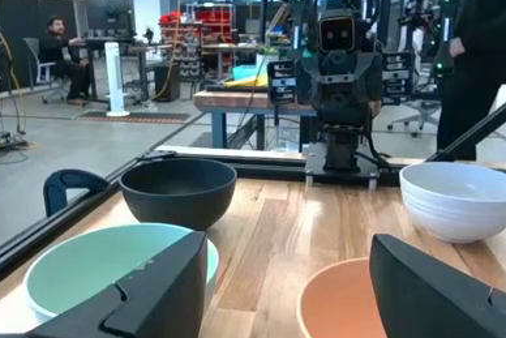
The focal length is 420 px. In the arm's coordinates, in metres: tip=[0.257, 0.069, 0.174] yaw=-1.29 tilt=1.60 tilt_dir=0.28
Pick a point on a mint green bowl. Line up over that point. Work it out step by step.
Mint green bowl: at (86, 262)
Spot straight below the gripper: below the image
Gap right in the image ≈ -0.169 m
Gap up in the image ≈ 0.242 m
Image right, in the arm's axes = (cos(yaw), sin(yaw)) = (cos(-1.29), sin(-1.29)) = (0.277, -0.961)
Image up, in the arm's axes = (-sin(yaw), cos(yaw)) = (0.961, 0.277)
Move = gap right * image right + gap up * image up = -0.169 * (0.277, -0.961) + 0.242 * (0.961, 0.277) = (0.186, 0.229) m
Goal = tip + move = (0.257, 0.069) + (0.186, 0.229) = (0.443, 0.298) m
Length of the move = sqrt(0.186^2 + 0.229^2) = 0.295 m
Lined up already (within 0.02 m)? 0.295 >= 0.02, so no
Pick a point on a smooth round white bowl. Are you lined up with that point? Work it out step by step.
Smooth round white bowl: at (462, 210)
Spot straight below the gripper: below the image
Gap right in the image ≈ 0.223 m
Gap up in the image ≈ 0.355 m
Image right, in the arm's axes = (cos(yaw), sin(yaw)) = (cos(-1.29), sin(-1.29)) = (0.277, -0.961)
Image up, in the arm's axes = (-sin(yaw), cos(yaw)) = (0.961, 0.277)
Move = gap right * image right + gap up * image up = 0.223 * (0.277, -0.961) + 0.355 * (0.961, 0.277) = (0.403, -0.116) m
Goal = tip + move = (0.257, 0.069) + (0.403, -0.116) = (0.660, -0.047) m
Length of the move = sqrt(0.403^2 + (-0.116)^2) = 0.419 m
Lined up (within 0.02 m)? 0.419 >= 0.02, so no
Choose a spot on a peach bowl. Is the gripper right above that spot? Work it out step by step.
Peach bowl: at (343, 320)
Spot straight below the gripper: below the image
Gap right in the image ≈ 0.055 m
Gap up in the image ≈ 0.184 m
Image right, in the arm's axes = (cos(yaw), sin(yaw)) = (cos(-1.29), sin(-1.29)) = (0.277, -0.961)
Image up, in the arm's axes = (-sin(yaw), cos(yaw)) = (0.961, 0.277)
Move = gap right * image right + gap up * image up = 0.055 * (0.277, -0.961) + 0.184 * (0.961, 0.277) = (0.192, -0.002) m
Goal = tip + move = (0.257, 0.069) + (0.192, -0.002) = (0.449, 0.067) m
Length of the move = sqrt(0.192^2 + (-0.002)^2) = 0.192 m
Lined up (within 0.02 m)? 0.192 >= 0.02, so no
